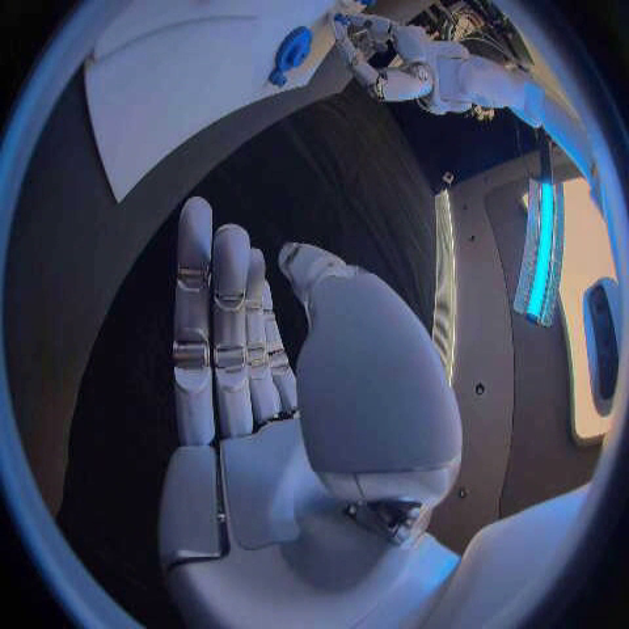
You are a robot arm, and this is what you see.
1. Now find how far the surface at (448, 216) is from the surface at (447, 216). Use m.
0.02 m
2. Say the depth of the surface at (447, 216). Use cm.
202 cm
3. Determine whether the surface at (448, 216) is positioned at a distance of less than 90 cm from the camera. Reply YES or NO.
NO
